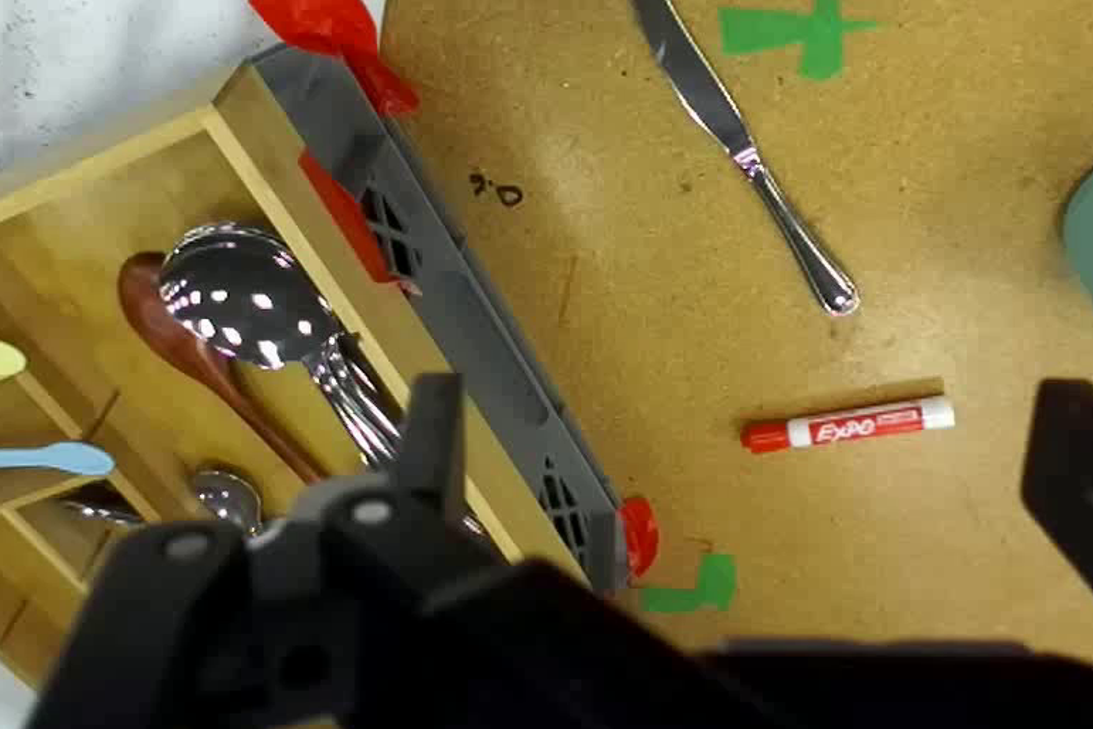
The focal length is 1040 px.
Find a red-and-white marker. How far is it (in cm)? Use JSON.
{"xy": [920, 414], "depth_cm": 62.2}
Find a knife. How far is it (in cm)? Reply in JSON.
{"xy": [701, 92], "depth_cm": 53.1}
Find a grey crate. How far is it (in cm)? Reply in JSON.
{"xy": [360, 145], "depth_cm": 52.2}
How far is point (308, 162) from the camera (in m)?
0.435
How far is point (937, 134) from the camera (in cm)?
53.4
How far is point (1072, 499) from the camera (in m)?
0.149
